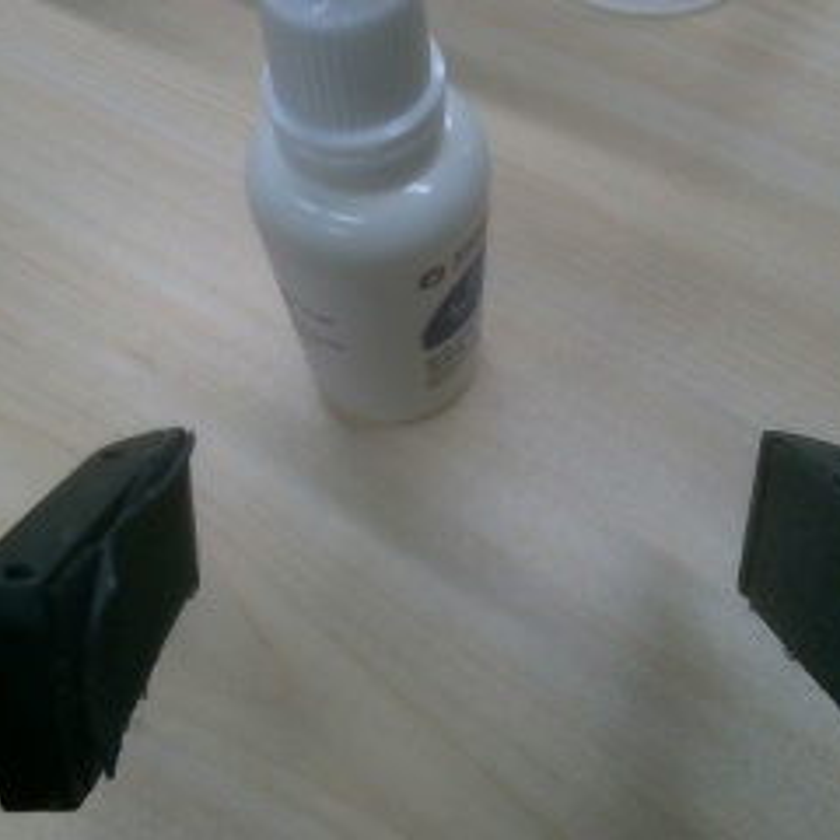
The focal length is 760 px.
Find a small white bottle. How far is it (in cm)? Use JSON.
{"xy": [369, 166], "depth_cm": 7.9}
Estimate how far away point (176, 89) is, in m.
0.169
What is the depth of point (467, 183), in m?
0.085
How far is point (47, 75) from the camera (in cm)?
17.4
